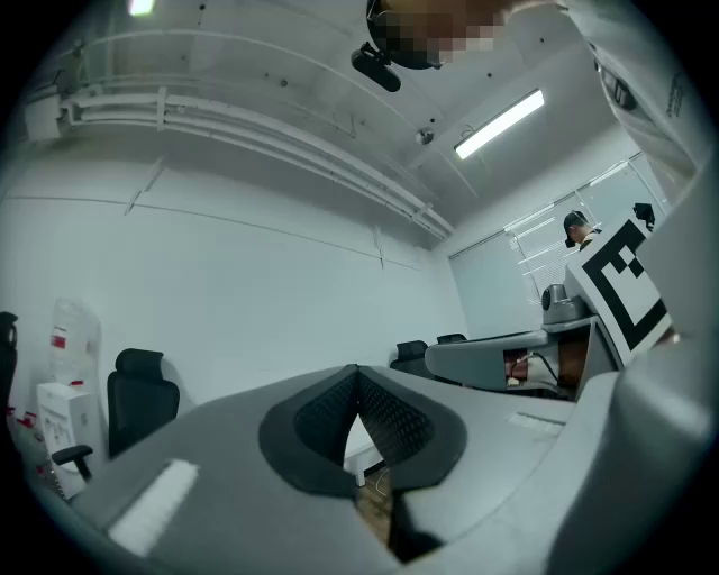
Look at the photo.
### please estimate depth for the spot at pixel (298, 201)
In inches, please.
60.4 in.

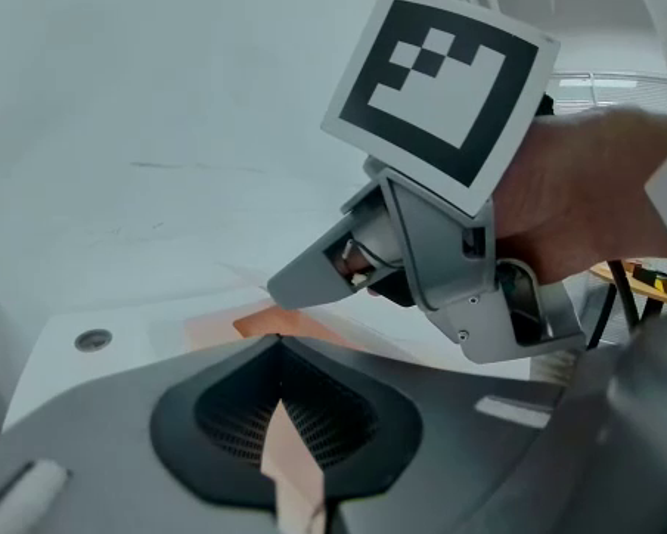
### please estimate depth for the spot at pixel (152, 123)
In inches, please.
11.3 in.

